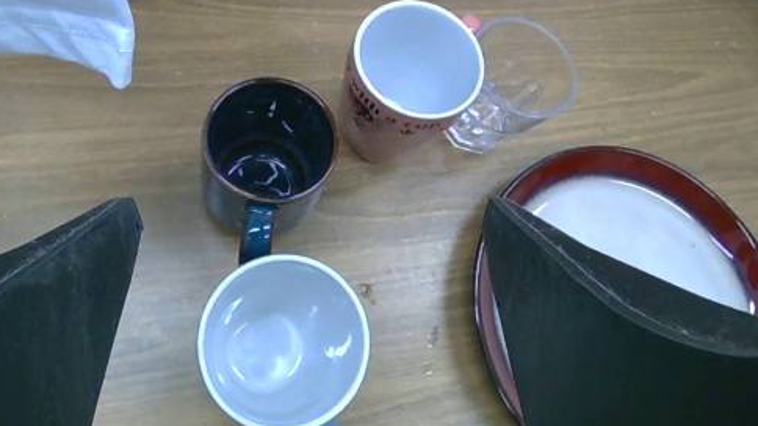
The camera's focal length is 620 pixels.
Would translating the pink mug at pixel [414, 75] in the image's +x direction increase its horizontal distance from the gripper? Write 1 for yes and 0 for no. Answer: 1
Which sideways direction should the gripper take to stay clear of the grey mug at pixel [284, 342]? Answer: right
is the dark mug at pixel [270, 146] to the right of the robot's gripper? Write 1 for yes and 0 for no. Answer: 0
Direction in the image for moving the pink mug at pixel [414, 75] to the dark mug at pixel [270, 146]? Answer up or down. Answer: down
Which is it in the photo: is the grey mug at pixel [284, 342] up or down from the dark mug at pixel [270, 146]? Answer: down
